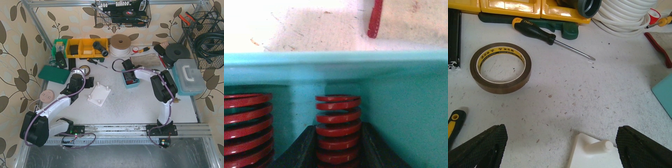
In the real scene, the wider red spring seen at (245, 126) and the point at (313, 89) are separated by 1.8 in, point to point.
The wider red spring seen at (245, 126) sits 2.6 in from the camera.
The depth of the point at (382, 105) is 3.0 in.
